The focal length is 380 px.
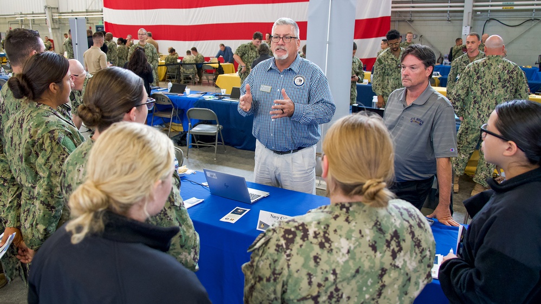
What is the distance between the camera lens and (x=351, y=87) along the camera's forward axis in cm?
613

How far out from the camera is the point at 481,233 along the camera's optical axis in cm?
114

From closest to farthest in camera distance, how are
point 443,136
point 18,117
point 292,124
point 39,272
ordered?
point 39,272
point 18,117
point 443,136
point 292,124

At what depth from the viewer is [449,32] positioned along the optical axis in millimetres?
11609

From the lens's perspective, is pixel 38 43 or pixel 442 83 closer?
pixel 38 43

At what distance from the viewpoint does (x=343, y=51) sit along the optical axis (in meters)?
3.81

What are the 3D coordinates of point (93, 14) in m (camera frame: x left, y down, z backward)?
(8.45, -6.55, -17.98)

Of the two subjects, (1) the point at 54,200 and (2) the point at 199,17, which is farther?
(2) the point at 199,17

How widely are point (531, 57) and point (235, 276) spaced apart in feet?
40.5

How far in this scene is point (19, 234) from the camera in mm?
1830

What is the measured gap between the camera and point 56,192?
1601 mm

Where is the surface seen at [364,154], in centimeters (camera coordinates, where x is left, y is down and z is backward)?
(-23, 1, -92)

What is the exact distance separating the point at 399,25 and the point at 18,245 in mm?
12549

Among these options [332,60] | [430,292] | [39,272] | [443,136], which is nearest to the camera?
[39,272]

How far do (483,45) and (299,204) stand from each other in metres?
8.51

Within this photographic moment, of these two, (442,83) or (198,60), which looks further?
(198,60)

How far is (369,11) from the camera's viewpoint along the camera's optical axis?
1095 cm

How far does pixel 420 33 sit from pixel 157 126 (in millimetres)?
9191

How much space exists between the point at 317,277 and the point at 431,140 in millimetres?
1506

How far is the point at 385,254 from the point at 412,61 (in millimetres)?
1509

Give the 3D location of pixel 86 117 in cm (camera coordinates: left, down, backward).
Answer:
(62, -12, -126)

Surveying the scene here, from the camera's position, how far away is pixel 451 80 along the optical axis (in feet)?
17.3

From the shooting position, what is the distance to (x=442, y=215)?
1956 mm
